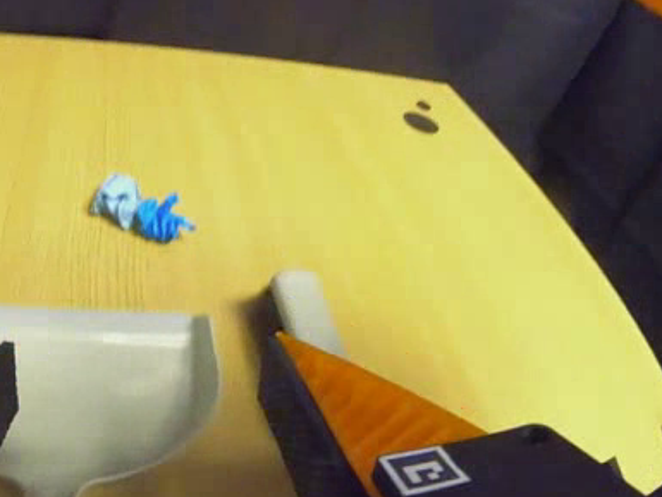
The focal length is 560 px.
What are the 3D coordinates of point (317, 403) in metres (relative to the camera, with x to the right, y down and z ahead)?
(-0.001, 0.041, 0.125)

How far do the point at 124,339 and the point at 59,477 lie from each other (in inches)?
4.14

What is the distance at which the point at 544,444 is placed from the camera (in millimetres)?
100

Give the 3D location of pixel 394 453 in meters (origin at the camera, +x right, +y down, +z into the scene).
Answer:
(0.016, 0.047, 0.106)

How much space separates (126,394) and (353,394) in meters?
0.212

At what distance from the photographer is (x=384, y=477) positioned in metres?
0.092

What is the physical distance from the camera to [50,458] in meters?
0.249

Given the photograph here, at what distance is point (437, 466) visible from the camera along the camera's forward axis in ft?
0.309

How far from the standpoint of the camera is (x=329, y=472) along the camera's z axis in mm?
107

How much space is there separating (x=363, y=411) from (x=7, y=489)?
0.217 metres

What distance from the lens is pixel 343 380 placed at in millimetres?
136

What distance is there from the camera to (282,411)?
0.462ft

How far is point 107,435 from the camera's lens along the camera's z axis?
0.273m

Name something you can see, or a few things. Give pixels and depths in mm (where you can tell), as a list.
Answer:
- crumpled blue trash [143, 214]
- grey plastic dustpan [81, 389]: 284 mm
